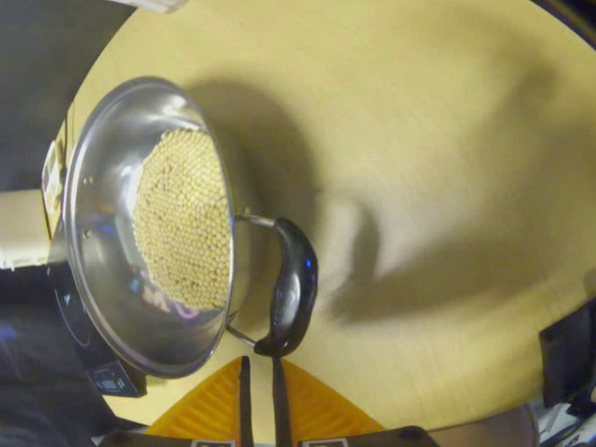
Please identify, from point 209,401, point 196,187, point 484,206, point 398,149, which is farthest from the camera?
point 196,187

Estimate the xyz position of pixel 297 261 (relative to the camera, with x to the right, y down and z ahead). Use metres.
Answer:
(0.000, 0.017, 0.114)

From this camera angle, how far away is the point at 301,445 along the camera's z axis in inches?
2.21

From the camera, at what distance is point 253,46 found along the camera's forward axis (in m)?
0.214

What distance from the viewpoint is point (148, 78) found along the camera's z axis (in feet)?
0.533

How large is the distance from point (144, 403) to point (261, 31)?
643 mm

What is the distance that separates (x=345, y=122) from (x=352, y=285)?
0.121m

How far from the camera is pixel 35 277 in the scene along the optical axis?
2.147 ft

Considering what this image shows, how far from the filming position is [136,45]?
1.025 ft

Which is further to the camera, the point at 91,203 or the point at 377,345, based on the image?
the point at 91,203

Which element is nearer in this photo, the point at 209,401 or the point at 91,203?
the point at 209,401

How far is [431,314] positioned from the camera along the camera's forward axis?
15.7cm

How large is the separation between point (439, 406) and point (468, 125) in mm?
210

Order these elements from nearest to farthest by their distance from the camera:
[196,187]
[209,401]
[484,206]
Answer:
[209,401] → [484,206] → [196,187]

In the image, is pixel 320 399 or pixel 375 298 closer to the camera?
pixel 320 399

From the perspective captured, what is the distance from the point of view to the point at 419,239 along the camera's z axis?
6.33 inches

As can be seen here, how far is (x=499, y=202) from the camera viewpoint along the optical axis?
0.446 feet

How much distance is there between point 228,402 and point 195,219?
0.607ft

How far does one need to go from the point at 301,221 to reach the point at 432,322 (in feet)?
0.382

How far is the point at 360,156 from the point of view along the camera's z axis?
0.177 meters

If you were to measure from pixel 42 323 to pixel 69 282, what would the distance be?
1.783 feet

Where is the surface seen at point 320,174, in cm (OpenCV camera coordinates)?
(1.6, -3.7, 19.1)

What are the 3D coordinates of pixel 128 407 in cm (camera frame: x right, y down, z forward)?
(-35.7, 45.6, 42.1)
